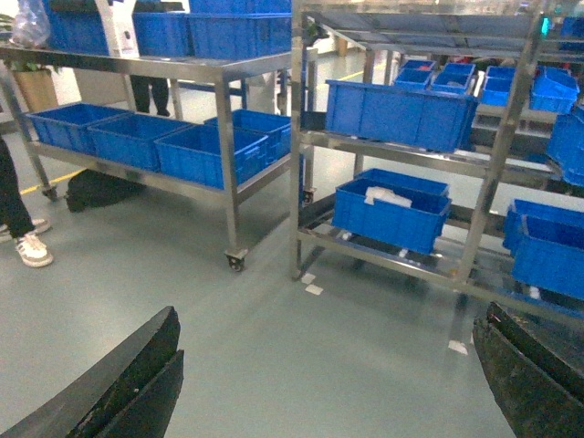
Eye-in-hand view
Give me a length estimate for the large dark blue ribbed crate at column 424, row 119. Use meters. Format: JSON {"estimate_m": 0.47}
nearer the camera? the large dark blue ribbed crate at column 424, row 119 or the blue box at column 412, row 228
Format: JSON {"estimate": "large dark blue ribbed crate"}
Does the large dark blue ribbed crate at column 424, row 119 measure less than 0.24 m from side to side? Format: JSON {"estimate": true}
